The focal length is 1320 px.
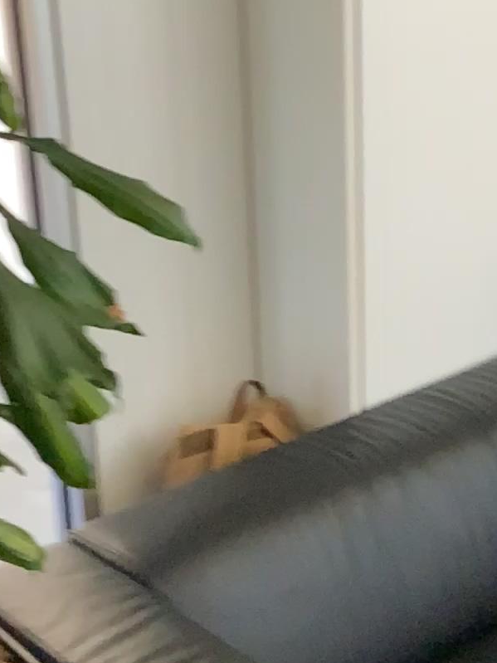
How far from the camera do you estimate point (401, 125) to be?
7.44 ft

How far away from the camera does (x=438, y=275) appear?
2438mm

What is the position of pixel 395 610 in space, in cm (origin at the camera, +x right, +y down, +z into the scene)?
(23, 44, 206)

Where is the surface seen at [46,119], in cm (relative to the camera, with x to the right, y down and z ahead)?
(-31, -33, 205)

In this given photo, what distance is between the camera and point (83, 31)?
2.07 meters

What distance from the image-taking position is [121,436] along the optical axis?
237 cm

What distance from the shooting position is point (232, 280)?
241 centimetres

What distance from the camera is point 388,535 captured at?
207 cm

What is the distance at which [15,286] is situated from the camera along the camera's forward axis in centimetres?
124

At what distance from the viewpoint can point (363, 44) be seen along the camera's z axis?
7.07ft

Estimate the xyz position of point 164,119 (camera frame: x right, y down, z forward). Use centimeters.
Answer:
(-14, -36, 225)

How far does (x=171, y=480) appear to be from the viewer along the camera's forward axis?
2107 mm
